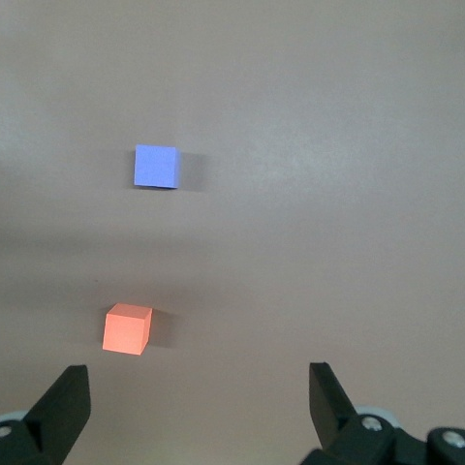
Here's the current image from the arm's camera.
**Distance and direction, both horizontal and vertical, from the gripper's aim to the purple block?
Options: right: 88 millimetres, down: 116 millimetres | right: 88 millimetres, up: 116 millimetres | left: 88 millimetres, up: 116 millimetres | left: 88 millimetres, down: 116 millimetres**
left: 88 millimetres, up: 116 millimetres

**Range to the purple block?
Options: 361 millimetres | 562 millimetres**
562 millimetres

